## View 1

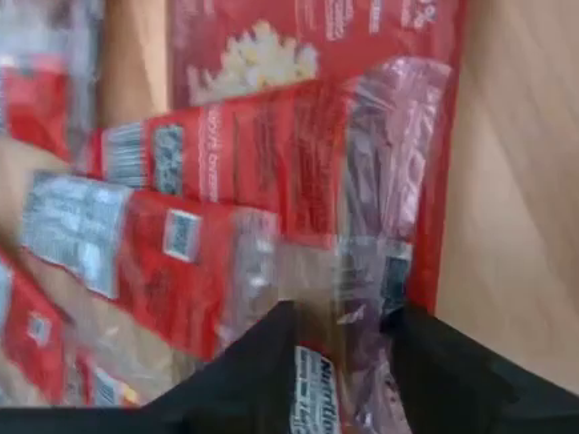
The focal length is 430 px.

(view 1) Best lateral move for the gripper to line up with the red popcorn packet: left.
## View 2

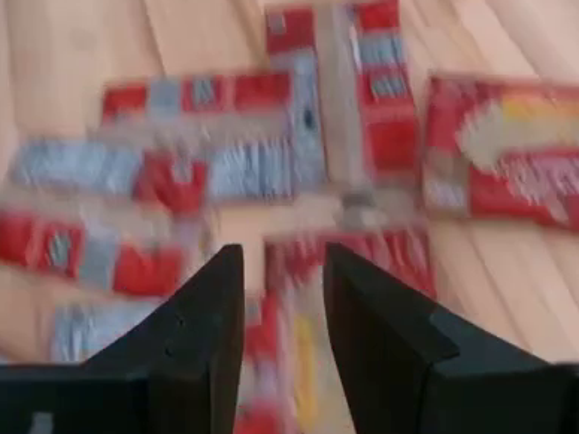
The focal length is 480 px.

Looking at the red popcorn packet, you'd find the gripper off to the left in this shot.
